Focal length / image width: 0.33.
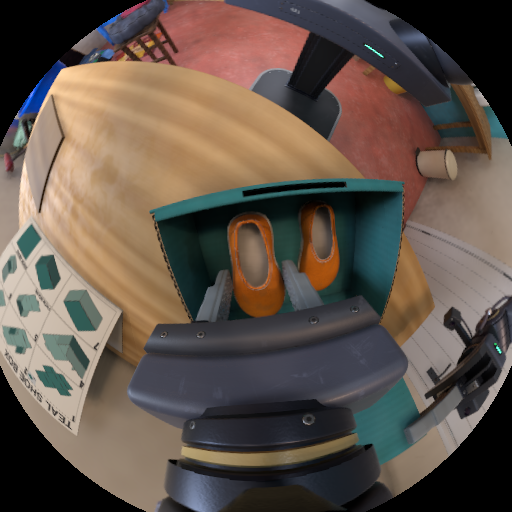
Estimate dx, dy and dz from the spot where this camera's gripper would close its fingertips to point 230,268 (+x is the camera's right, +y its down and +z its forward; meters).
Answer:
(-0.031, -0.003, 0.034)

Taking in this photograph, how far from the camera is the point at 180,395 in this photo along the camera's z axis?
0.125 feet

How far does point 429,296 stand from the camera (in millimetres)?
252

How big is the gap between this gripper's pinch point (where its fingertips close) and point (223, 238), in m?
0.056

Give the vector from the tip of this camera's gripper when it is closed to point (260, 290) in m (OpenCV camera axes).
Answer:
(0.003, 0.013, -0.017)

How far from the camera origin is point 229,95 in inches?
4.88

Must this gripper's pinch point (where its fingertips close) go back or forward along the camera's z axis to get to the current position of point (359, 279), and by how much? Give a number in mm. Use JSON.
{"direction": "forward", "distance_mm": 26}

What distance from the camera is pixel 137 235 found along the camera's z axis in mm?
180

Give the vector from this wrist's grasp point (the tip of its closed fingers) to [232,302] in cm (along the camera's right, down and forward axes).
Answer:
(-3.2, 4.4, 5.3)

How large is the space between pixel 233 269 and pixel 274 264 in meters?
0.036

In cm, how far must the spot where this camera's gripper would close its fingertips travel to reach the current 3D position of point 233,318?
8.6

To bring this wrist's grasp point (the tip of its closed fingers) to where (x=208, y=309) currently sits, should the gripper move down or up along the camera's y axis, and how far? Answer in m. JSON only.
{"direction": "down", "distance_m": 0.018}

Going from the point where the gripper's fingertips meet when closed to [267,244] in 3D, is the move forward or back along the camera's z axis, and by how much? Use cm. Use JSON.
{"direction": "back", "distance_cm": 3.0}

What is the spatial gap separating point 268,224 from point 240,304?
3.19 inches

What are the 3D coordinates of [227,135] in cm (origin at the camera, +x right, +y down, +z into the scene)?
(-3.0, -12.8, 14.4)

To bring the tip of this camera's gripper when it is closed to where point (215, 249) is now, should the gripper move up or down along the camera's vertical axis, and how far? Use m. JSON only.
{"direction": "up", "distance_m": 0.025}

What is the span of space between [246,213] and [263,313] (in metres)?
0.098

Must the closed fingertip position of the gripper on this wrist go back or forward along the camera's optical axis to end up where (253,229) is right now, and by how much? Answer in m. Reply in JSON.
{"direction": "back", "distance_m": 0.020}

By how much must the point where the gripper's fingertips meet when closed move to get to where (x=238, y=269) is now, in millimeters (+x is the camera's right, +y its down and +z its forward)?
(-16, -6, -19)

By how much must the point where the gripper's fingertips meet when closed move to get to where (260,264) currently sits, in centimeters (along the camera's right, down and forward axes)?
(0.4, -1.0, -0.7)
